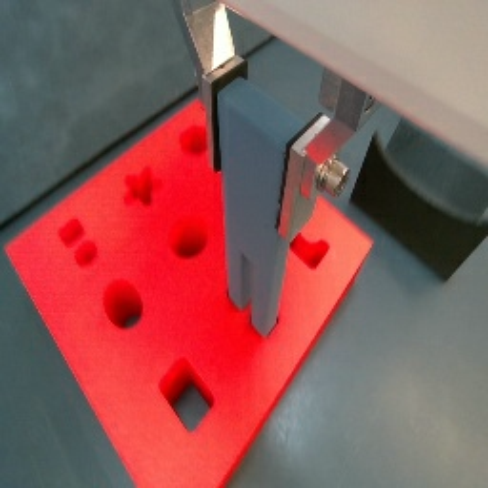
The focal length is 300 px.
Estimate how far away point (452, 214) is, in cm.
26.5
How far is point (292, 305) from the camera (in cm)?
23.5
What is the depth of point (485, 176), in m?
0.324
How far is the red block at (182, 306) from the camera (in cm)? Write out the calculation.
True size ≈ 23.3 cm
Edges: (54, 208), (284, 384)
Size in the image = √((284 − 54)² + (384 − 208)²) = 290 px
Depth = focal length × true size / size in the image = 300 × 23.3 / 290 = 24.1 cm
